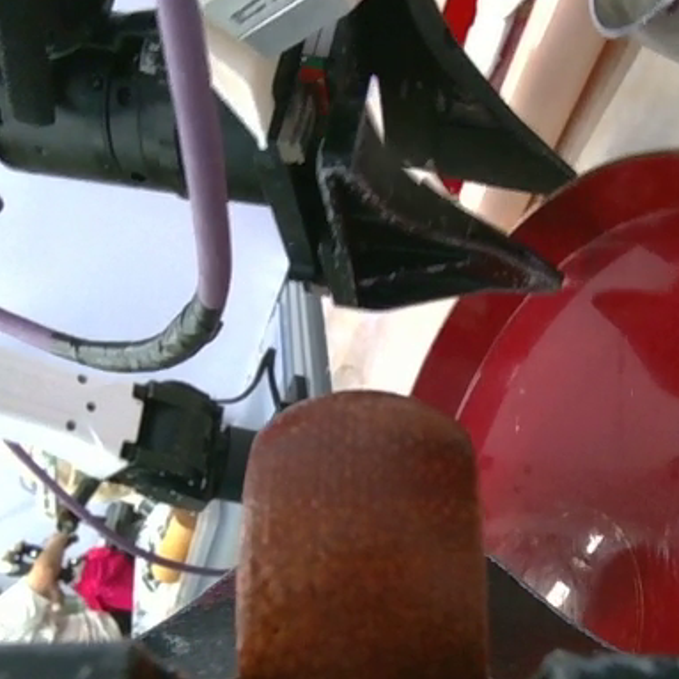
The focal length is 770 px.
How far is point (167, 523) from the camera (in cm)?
97.9
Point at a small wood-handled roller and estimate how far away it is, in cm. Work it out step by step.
Pixel: (360, 562)
Edge pixels: (238, 593), (484, 593)
Span in pixels = 484 − 238 = 246 px
True span ≈ 2.1 cm
Depth = focal length × true span ÷ span in pixels = 770 × 2.1 ÷ 246 = 6.6 cm
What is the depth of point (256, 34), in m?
0.190
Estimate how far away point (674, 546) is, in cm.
22.4
